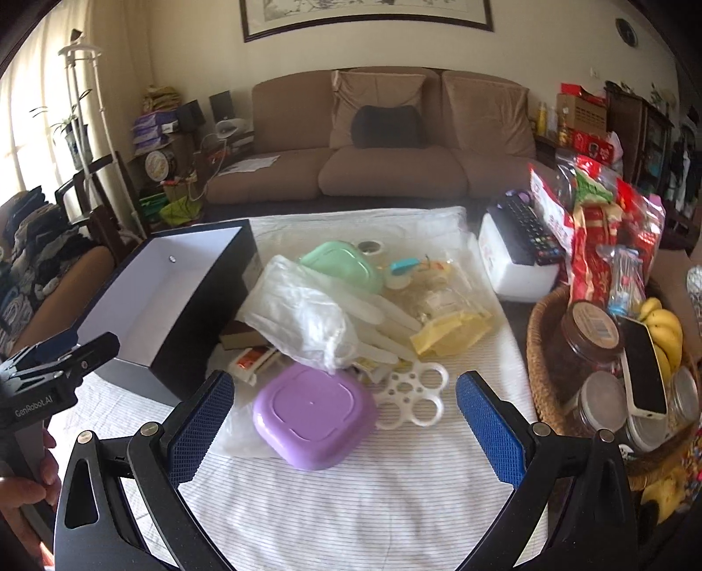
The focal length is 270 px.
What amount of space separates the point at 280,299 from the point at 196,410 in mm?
261

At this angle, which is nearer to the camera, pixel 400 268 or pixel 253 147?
pixel 400 268

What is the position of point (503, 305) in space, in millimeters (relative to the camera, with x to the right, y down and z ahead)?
(262, 22, 395)

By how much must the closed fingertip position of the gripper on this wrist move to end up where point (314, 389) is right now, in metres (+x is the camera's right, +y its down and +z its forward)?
(-0.035, 0.071, 0.153)

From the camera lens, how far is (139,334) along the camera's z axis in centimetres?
42.0

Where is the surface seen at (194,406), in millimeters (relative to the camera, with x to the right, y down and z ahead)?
(-54, 41, 79)

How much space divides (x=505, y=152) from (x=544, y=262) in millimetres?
1278

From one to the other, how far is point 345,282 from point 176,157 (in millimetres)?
1816

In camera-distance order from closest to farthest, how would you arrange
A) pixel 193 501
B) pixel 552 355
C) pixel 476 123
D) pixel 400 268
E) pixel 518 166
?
1. pixel 193 501
2. pixel 552 355
3. pixel 400 268
4. pixel 518 166
5. pixel 476 123

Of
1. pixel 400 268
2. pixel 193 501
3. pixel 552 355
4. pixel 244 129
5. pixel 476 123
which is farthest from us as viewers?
pixel 244 129

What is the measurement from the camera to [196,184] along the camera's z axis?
3.970 ft

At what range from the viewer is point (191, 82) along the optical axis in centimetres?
130.1

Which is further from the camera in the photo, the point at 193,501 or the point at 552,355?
the point at 552,355

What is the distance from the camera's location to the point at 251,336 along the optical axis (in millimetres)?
330

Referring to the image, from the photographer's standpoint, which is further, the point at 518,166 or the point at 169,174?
the point at 169,174

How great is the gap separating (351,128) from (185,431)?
1493 millimetres

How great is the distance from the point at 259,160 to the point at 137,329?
1.135 m

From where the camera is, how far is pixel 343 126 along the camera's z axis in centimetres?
127.4

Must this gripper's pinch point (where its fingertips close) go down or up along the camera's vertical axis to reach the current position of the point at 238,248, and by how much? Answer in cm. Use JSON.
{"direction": "up", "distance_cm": 11.0}

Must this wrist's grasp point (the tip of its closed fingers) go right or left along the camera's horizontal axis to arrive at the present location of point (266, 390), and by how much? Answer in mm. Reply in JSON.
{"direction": "left", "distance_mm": 90}

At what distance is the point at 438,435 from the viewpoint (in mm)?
265

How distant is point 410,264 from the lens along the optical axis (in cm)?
40.0

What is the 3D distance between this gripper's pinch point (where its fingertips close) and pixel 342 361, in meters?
0.152

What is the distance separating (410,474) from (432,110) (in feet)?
5.395

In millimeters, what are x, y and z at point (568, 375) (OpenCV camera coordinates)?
(272, 102, 235)

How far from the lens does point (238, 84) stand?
4.434 feet

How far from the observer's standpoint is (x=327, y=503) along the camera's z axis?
0.220m
